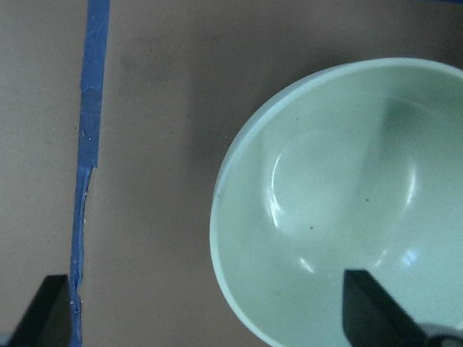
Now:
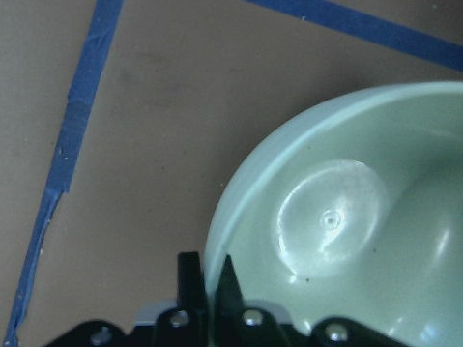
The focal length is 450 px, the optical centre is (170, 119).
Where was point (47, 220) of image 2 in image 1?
[85, 193]
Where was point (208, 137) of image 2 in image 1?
[205, 99]
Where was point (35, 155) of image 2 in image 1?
[63, 141]
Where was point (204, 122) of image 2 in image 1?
[199, 87]
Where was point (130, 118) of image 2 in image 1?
[136, 95]
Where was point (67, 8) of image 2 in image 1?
[65, 13]
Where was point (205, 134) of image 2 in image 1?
[202, 97]
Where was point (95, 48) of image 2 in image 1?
[95, 42]
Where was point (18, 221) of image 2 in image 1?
[61, 199]
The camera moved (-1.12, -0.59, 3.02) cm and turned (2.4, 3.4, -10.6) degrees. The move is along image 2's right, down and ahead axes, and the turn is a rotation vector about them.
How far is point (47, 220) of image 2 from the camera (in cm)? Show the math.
Match in image 1: (85, 193)
Lens distortion: small
Corrected for the turn = (85, 193) rotated by (-2.4, -3.4, 10.6) degrees = (42, 194)
Parallax in y = 194 - 220 = -26 px
Pixels from centre = 194 - 119 = 75 px
Depth = (focal length * move down - pixels from centre * move ahead) / parallax = (450 * (-0.59) - 75 * 3.02) / (-26) = (-265.5 - 226.5) / (-26) = -492 / (-26) = 18.9 cm
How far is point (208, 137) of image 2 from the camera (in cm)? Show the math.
Match in image 1: (205, 99)
Lens distortion: small
Corrected for the turn = (205, 99) rotated by (-2.4, -3.4, 10.6) degrees = (180, 122)
Parallax in x = 180 - 208 = -28 px
Pixels from centre = 180 - 170 = 10 px
Depth = (focal length * move right - pixels from centre * move ahead) / parallax = (450 * (-1.12) - 10 * 3.02) / (-28) = (-504 - 30.2) / (-28) = -534.2 / (-28) = 19.1 cm
